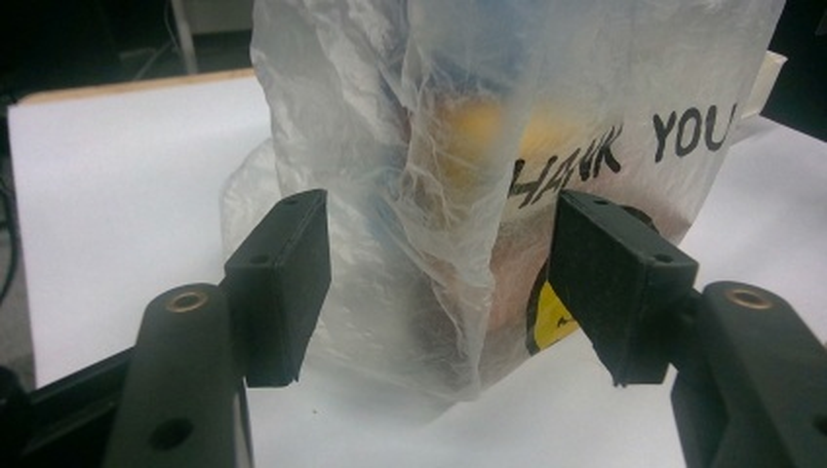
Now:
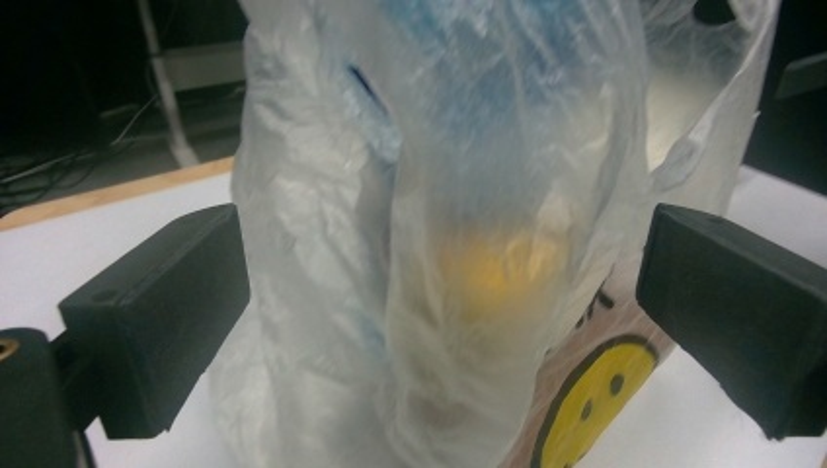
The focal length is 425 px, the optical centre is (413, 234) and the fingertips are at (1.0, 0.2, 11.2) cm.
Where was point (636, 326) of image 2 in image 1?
[640, 203]
